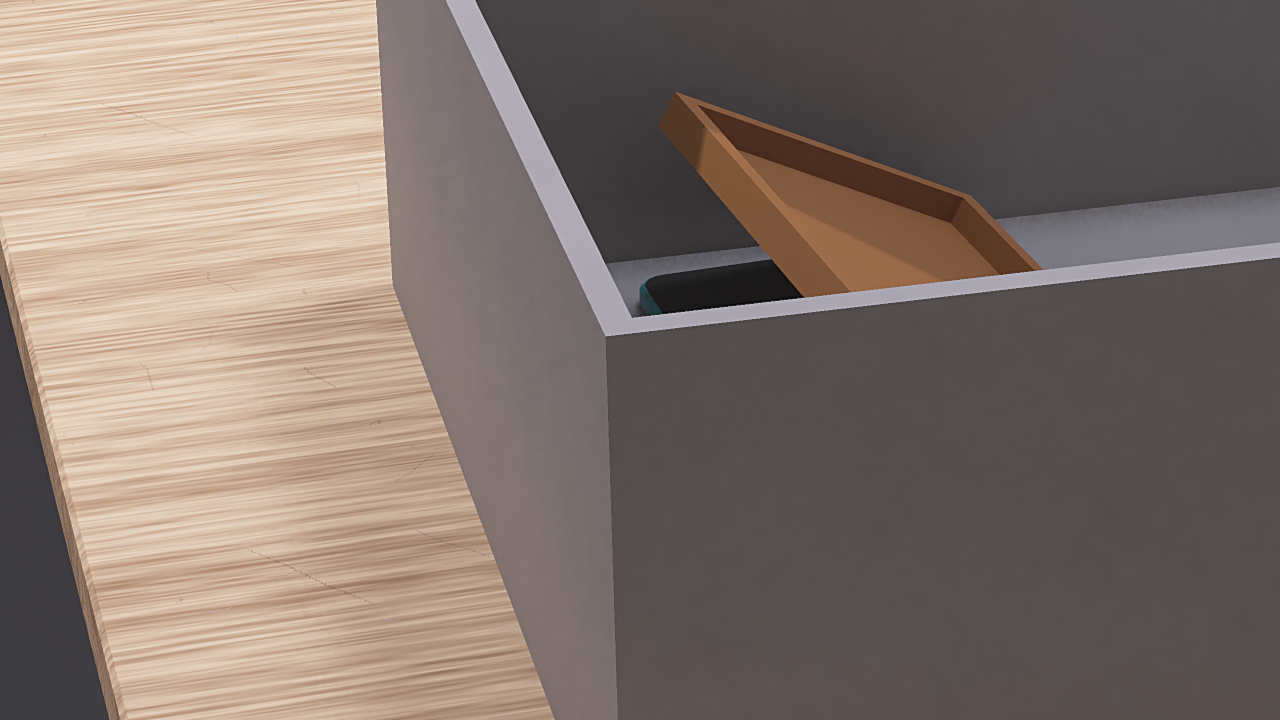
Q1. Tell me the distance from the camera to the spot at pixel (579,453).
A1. ~1.03 m

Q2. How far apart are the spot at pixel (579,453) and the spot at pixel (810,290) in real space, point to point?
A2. ~0.21 m

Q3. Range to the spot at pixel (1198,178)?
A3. ~1.44 m

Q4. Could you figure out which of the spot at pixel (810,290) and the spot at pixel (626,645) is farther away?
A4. the spot at pixel (810,290)

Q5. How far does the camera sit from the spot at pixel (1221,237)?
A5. ~1.41 m

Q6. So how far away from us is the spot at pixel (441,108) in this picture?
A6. ~1.22 m

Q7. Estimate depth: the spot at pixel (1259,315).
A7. ~1.01 m

